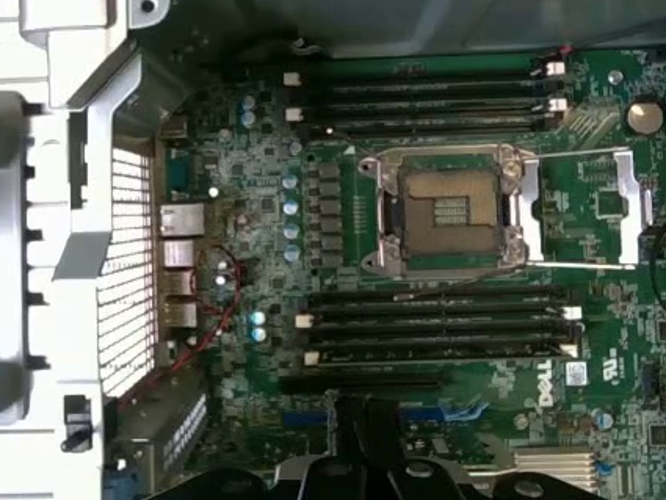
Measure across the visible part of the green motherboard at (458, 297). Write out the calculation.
True span ≈ 25.8 cm
Endpoints: (202, 304), (650, 293)
Apparent span = √((650 − 202)² + (304 − 293)²) = 448 px
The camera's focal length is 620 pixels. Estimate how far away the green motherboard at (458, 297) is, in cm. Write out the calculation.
Distance from the camera = focal length × true span / apparent span = 620 × 25.8 / 448 = 35.7 cm
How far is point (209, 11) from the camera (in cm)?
24.6
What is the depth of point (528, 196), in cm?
34.6
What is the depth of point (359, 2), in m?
0.248
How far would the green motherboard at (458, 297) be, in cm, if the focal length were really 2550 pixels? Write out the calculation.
Distance from the camera = focal length × true span / apparent span = 2550 × 25.8 / 448 = 146.9 cm
